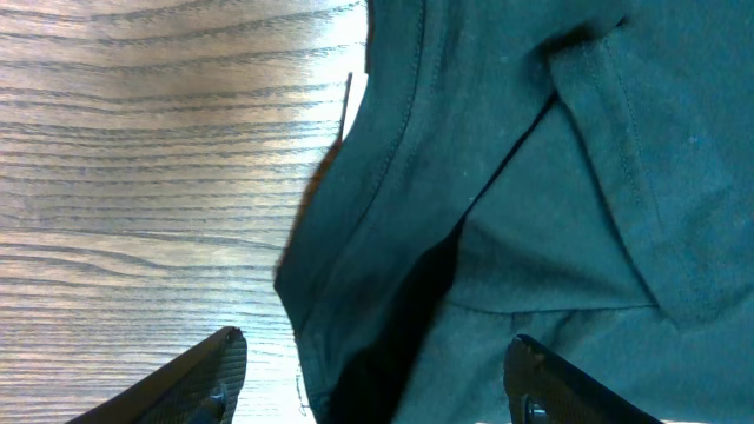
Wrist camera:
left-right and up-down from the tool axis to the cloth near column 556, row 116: 0.07 metres to the right, 0.04 metres up
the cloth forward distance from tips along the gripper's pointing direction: 0.09 metres
